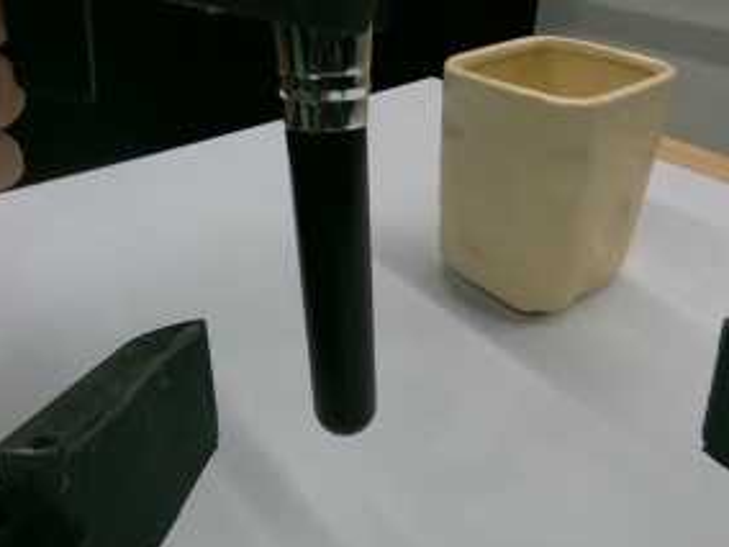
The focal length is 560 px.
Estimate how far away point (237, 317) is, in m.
0.282
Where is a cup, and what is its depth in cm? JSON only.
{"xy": [555, 101], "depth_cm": 20.7}
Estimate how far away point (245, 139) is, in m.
0.459
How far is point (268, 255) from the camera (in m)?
0.325
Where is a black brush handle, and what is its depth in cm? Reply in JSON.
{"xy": [327, 155], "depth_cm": 10.7}
